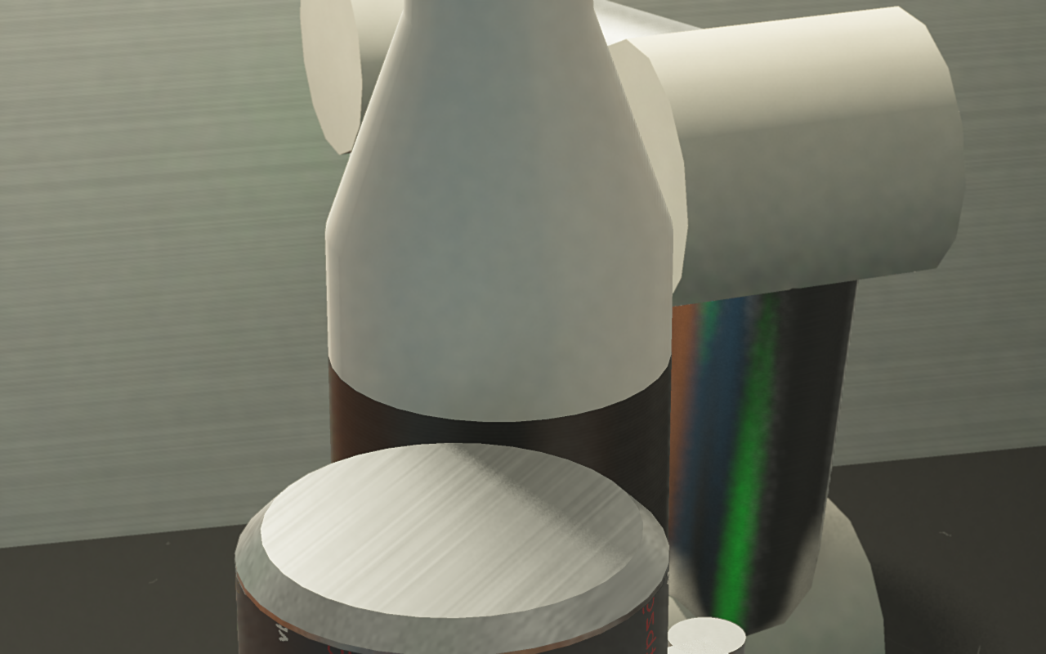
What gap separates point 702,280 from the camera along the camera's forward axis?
117.9 centimetres

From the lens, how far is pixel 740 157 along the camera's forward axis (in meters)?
1.160

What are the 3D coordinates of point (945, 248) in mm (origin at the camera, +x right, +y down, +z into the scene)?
(156, -29, 1211)

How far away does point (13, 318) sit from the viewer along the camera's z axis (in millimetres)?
1755

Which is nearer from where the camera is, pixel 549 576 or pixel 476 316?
pixel 549 576

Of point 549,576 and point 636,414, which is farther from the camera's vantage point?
point 636,414

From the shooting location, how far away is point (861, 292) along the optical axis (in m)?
1.858

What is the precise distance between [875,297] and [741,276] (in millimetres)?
687

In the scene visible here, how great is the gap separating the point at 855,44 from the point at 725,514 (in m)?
0.193

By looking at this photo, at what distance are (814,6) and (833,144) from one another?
623 millimetres

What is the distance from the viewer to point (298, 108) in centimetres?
174.2

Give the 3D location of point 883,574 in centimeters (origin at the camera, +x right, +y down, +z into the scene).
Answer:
(19.5, 13.3, 177.7)

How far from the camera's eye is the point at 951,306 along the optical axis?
1.874 metres

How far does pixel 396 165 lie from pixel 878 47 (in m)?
0.670

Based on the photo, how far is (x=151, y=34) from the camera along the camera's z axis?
5.607ft

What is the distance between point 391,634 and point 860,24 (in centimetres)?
76.3

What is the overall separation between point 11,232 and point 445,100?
122.3cm

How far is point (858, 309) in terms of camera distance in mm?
1862

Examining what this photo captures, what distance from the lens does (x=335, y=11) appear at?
5.001 ft

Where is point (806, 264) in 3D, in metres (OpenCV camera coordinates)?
(0.103, -0.023, 1.190)

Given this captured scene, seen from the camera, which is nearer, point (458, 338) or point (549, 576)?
point (549, 576)
